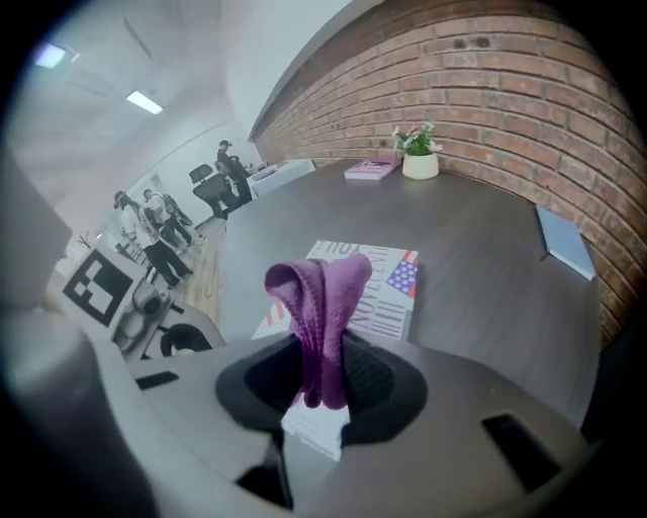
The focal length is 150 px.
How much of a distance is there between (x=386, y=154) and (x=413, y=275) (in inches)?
27.87

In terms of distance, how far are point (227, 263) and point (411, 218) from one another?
0.483m

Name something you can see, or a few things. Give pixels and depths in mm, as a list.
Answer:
- purple cloth (321, 305): 97 mm

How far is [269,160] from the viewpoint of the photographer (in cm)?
270.5

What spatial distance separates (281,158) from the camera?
6.591 feet

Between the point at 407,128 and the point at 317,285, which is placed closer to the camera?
the point at 317,285

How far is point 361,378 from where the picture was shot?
0.240 feet

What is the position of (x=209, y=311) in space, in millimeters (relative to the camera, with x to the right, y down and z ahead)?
(-1161, 581, 1313)

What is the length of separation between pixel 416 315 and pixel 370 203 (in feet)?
1.021

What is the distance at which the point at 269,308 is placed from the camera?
245 mm

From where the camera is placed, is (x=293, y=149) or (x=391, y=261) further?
(x=293, y=149)

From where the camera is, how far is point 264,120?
170.7 centimetres

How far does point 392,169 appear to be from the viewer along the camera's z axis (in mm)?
535

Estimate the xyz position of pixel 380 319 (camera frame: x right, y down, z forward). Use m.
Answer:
(0.062, 0.069, 0.152)

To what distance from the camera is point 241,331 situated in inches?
8.81

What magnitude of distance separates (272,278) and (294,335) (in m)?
0.044

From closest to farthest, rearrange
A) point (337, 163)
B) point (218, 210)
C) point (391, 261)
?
point (391, 261), point (337, 163), point (218, 210)

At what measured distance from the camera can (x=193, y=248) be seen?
269.4 centimetres
